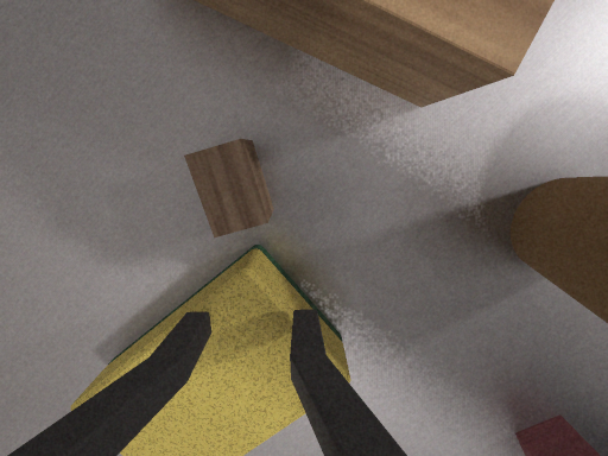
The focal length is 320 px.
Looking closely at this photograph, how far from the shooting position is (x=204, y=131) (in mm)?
141

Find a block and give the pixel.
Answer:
(230, 187)

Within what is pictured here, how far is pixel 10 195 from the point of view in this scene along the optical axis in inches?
5.78

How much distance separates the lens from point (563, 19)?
0.13m

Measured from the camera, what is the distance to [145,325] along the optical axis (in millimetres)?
164

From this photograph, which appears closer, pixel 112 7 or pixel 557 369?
pixel 112 7

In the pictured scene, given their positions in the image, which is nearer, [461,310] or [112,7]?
[112,7]

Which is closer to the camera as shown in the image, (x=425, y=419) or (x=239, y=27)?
(x=239, y=27)

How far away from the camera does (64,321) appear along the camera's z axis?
0.16 metres

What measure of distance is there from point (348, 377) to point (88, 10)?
0.610 feet

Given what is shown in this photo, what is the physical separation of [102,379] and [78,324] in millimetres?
44

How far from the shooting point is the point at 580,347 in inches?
6.65

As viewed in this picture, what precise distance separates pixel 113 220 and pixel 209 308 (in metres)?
0.07

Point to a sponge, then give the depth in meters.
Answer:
[230,366], 0.131 meters

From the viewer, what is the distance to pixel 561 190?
13.1 centimetres

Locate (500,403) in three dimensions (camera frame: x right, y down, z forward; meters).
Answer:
(0.110, 0.098, 0.177)

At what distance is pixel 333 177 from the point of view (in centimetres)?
14.6

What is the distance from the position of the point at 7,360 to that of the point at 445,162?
0.806 feet

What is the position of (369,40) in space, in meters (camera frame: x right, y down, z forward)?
(0.020, -0.056, 0.094)
